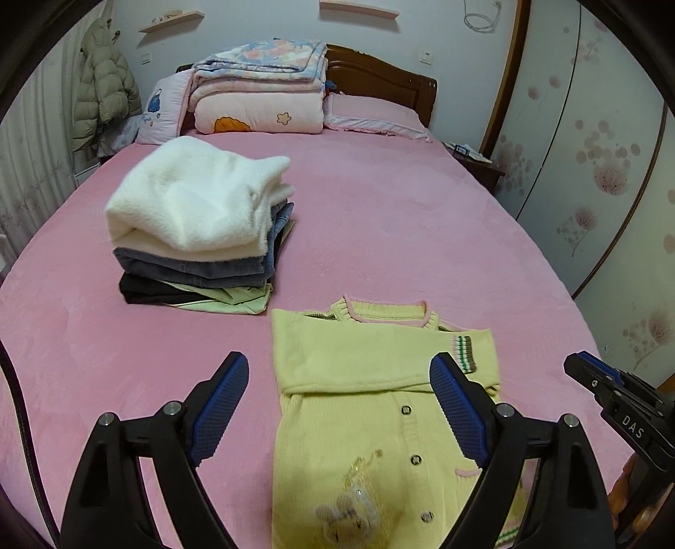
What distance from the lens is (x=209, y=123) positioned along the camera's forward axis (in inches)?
36.30

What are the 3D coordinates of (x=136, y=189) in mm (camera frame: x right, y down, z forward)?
(-269, -130, 257)

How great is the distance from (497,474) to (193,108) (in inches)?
55.15

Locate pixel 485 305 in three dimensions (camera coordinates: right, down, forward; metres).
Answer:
(0.285, 0.037, 0.442)

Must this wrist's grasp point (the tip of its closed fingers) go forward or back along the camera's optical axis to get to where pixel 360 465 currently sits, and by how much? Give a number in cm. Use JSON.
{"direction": "forward", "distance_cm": 9.9}

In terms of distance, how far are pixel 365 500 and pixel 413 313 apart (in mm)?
282

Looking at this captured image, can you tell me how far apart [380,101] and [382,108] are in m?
0.097

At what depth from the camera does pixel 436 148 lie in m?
1.208

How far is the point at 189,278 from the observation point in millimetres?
346

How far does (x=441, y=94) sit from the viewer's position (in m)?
1.372

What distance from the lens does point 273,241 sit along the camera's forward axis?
39.5cm

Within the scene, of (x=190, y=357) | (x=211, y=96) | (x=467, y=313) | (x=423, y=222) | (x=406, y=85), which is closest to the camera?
(x=190, y=357)

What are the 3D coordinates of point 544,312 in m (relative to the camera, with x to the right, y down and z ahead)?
(0.473, 0.060, 0.453)

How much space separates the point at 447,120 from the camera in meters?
1.517

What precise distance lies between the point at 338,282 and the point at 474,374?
10.23 inches

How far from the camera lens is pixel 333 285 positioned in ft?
1.405

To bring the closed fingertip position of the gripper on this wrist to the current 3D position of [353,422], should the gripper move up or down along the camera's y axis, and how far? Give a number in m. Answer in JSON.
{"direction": "down", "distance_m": 0.119}

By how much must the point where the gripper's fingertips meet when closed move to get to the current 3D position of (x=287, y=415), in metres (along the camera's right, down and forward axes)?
(-0.053, 0.106, 0.126)

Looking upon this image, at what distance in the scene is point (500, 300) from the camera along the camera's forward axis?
0.459 meters

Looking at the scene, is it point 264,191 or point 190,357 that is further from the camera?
point 264,191

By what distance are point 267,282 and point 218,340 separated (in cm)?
12.1

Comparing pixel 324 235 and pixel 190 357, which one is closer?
pixel 190 357

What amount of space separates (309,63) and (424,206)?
33.57 inches

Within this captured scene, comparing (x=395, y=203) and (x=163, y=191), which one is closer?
(x=163, y=191)

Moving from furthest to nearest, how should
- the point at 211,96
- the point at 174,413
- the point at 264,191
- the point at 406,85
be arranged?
the point at 406,85, the point at 211,96, the point at 264,191, the point at 174,413

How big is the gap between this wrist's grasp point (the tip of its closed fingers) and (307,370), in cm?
18.6

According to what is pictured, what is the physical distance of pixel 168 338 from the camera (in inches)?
12.16
